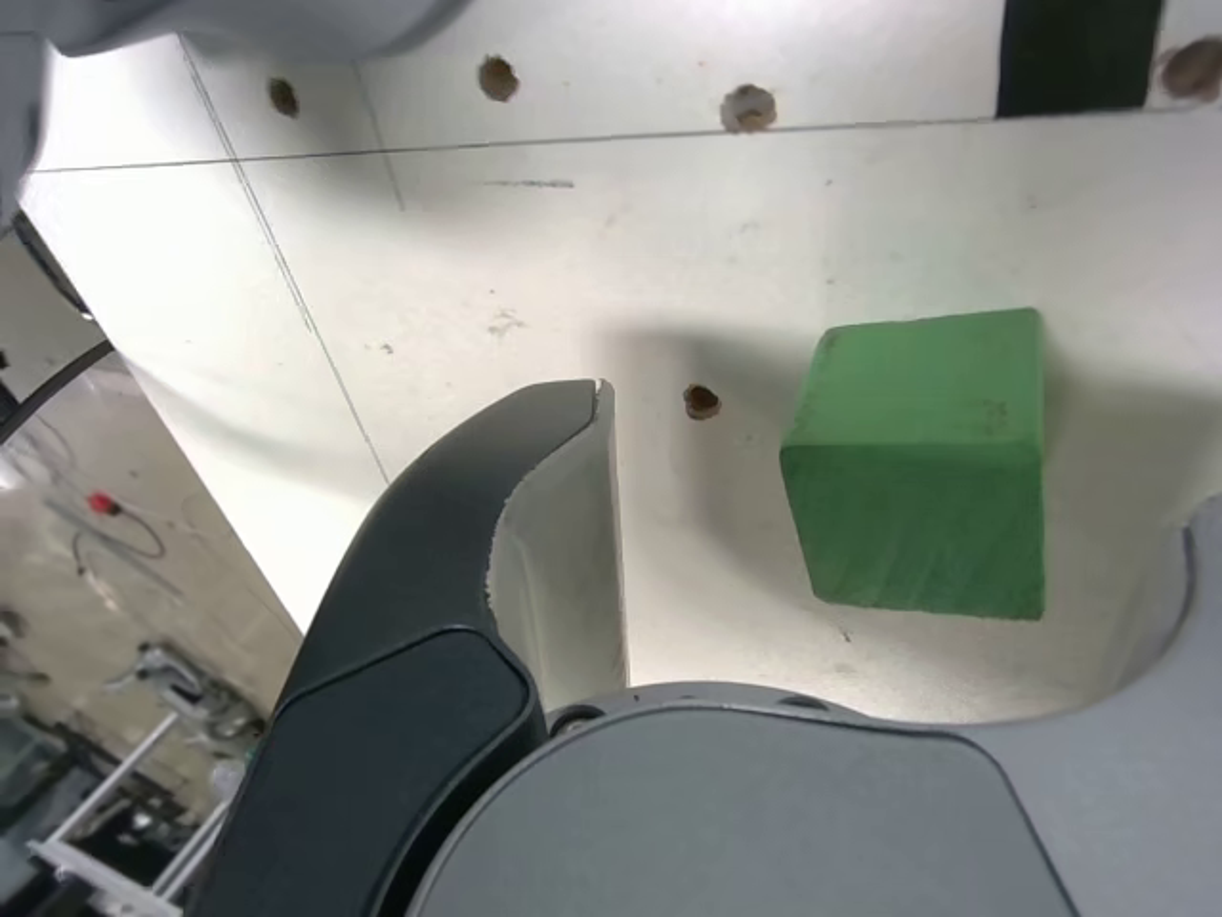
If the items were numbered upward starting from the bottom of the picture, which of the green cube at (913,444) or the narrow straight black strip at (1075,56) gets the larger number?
the narrow straight black strip

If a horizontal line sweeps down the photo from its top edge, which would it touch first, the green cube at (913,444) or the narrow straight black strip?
the narrow straight black strip

